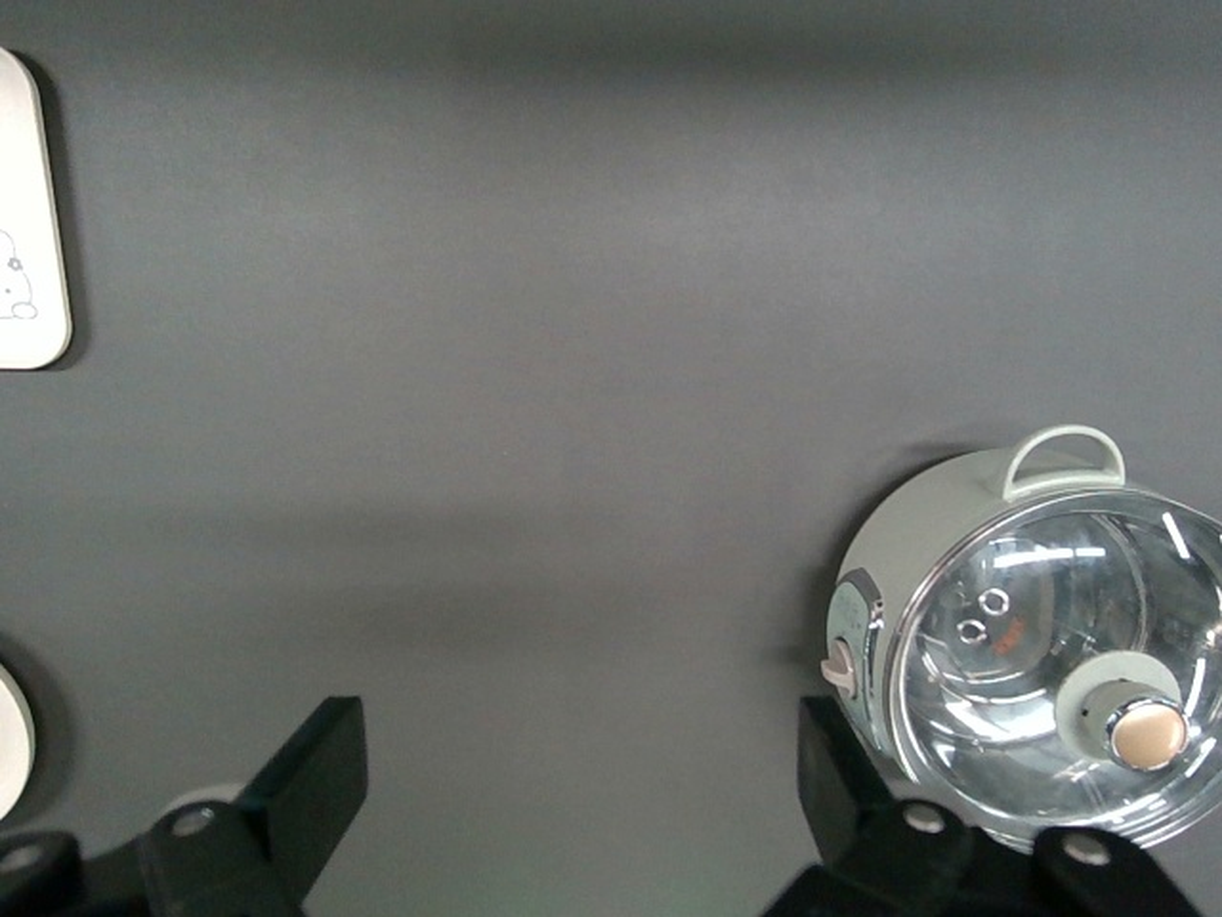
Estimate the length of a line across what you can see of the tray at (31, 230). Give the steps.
Physical span ≈ 19.8 cm
Edges: (36, 85), (36, 369)
Span in the image = 369 - 85 = 284 px
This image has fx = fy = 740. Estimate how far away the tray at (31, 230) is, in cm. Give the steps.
Depth = focal length × physical span / span in the image = 740 × 19.8 / 284 = 51.6 cm
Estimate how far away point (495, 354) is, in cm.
54.7
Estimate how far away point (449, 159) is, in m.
0.521
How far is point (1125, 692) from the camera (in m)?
0.397
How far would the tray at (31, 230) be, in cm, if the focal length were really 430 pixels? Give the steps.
Depth = focal length × physical span / span in the image = 430 × 19.8 / 284 = 30.0 cm
